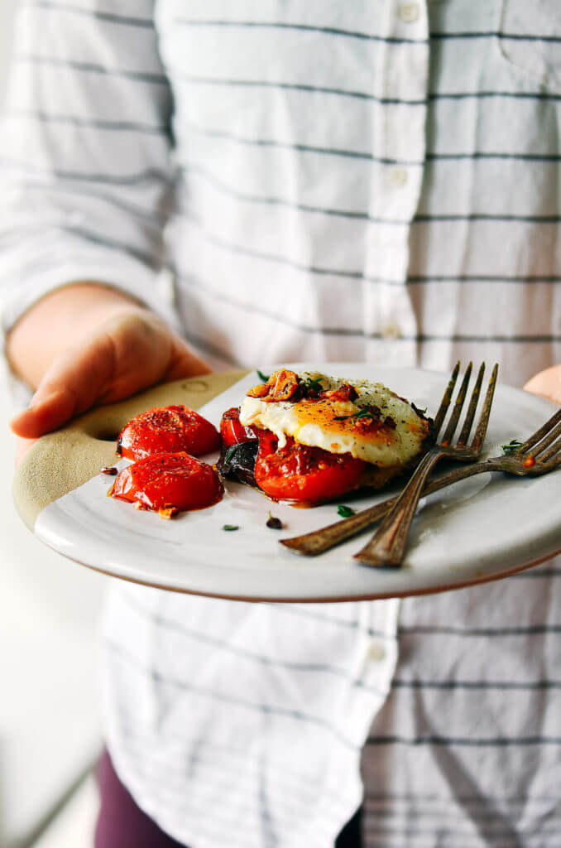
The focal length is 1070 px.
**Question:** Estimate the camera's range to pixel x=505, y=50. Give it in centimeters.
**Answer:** 64.6 cm

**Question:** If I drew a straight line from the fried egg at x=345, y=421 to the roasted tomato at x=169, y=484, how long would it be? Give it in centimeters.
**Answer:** 9.6 cm

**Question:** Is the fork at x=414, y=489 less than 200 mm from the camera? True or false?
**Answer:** False

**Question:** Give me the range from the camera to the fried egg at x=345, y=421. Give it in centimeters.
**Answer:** 53.6 cm

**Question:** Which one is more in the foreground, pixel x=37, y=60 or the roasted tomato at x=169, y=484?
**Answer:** The roasted tomato at x=169, y=484

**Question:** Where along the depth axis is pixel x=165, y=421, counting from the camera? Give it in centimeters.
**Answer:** 56.1 cm

